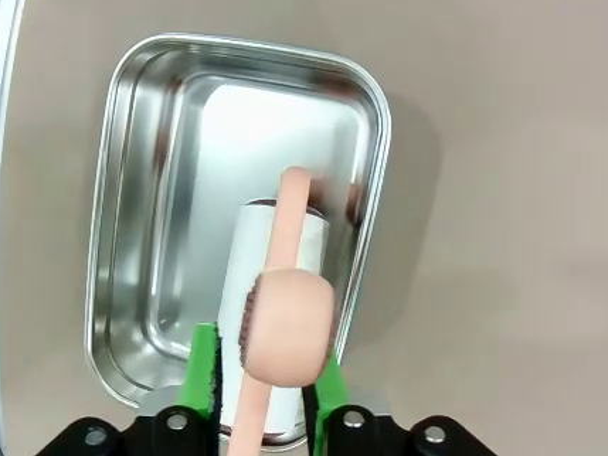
Compute the norm of the vector from the point at (440, 405) to the point at (340, 16).
(a) 8 cm
(b) 13 cm
(c) 5 cm
(d) 22 cm
(d) 22 cm
Compute the norm of the vector from the point at (211, 404) to the point at (454, 275).
(a) 10 cm
(b) 18 cm
(b) 18 cm
Compute the norm of the vector from the point at (434, 208) to the point at (119, 388).
(a) 38 cm
(b) 27 cm
(c) 55 cm
(d) 19 cm
(d) 19 cm
the depth at the point at (211, 404)?
(a) 11 cm
(b) 6 cm
(c) 3 cm
(d) 23 cm
(a) 11 cm
The point at (454, 275) is how far from the camera?
(a) 46 cm
(b) 26 cm
(c) 80 cm
(b) 26 cm
Depth estimate for the point at (340, 16), please.
(a) 17 cm
(b) 8 cm
(c) 25 cm
(d) 12 cm
(c) 25 cm
